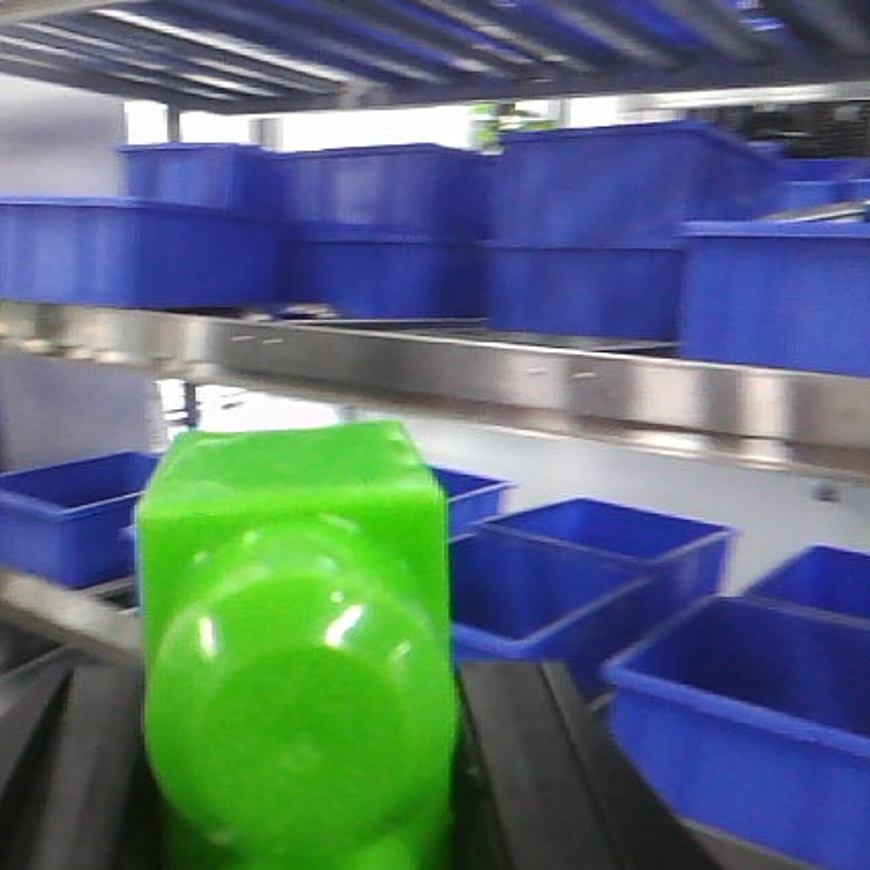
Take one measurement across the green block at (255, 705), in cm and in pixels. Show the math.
True span ≈ 3.1 cm
Opposite edges: (144, 710), (460, 697)
Span in pixels = √((460 − 144)² + (710 − 697)²) = 316 px
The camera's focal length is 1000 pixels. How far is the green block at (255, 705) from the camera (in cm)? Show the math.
Depth = focal length × true span ÷ span in pixels = 1000 × 3.1 ÷ 316 = 9.8 cm
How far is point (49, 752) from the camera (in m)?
0.10
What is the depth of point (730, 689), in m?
1.62
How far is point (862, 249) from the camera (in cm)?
102.9
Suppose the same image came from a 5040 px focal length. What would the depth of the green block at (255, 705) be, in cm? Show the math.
Depth = focal length × true span ÷ span in pixels = 5040 × 3.1 ÷ 316 = 49.4 cm
